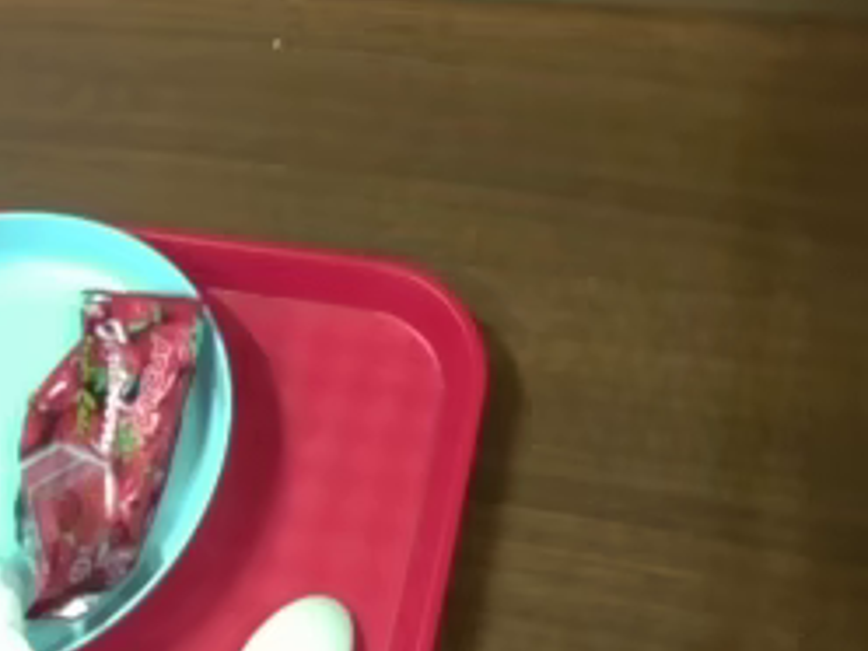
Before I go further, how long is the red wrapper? 11.6 cm
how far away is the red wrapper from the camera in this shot 38.6 cm
